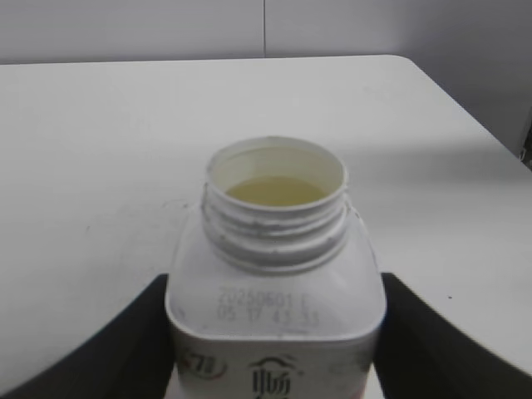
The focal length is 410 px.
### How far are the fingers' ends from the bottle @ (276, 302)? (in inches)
about 1.0 in

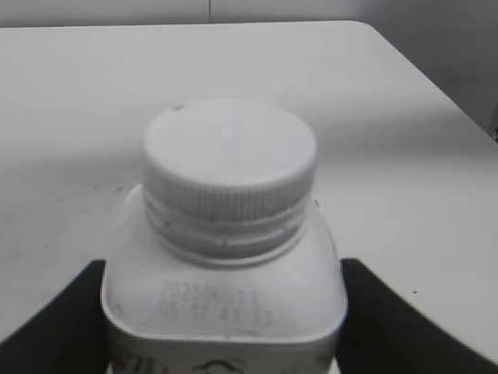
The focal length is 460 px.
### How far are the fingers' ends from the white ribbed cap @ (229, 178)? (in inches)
about 1.7 in

